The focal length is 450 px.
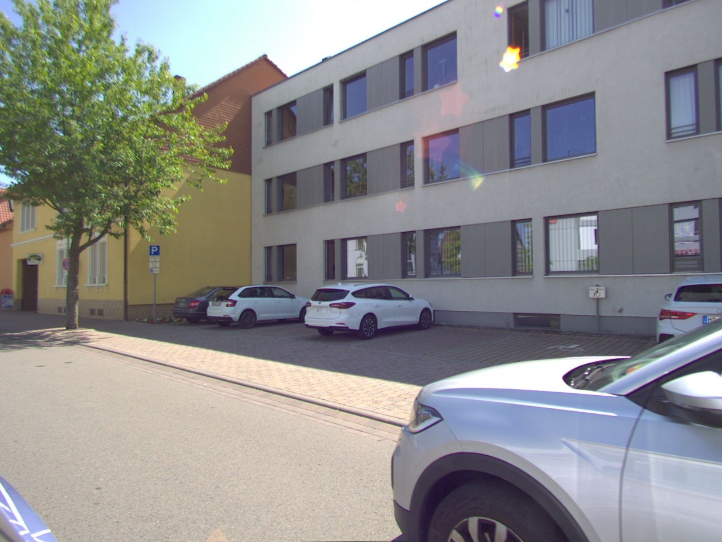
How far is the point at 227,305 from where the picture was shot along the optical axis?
1475cm

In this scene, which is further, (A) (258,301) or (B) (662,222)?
(A) (258,301)

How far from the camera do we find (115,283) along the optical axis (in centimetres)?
1932

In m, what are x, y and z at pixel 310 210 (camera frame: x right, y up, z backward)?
(-2.24, 2.62, -19.94)

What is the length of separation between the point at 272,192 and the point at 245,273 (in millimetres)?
4180

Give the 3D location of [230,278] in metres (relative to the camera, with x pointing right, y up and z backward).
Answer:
(-6.38, -0.35, -22.00)

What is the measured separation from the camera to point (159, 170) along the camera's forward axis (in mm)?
15038

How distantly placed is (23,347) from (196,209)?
10.5 meters

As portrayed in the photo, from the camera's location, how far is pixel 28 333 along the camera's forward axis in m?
15.7

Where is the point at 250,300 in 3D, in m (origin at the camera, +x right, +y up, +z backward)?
(-3.75, -0.96, -15.33)

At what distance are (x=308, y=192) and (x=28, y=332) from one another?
1171 centimetres

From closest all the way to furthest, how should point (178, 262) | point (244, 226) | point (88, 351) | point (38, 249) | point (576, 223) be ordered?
1. point (88, 351)
2. point (576, 223)
3. point (178, 262)
4. point (244, 226)
5. point (38, 249)

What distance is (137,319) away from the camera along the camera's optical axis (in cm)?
1876

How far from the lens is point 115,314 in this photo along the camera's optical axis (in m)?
19.3

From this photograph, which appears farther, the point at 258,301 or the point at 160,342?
the point at 258,301

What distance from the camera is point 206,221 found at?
2113 cm

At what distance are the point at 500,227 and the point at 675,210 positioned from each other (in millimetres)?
4512

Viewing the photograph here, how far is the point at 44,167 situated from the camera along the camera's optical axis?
15047mm

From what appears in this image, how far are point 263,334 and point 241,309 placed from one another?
1690 millimetres

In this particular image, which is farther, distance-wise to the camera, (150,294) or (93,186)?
(150,294)

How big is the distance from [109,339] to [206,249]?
8.72m

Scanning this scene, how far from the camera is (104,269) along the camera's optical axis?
67.5 feet

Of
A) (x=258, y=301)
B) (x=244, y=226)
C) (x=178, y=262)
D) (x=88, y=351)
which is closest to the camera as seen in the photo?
(x=88, y=351)
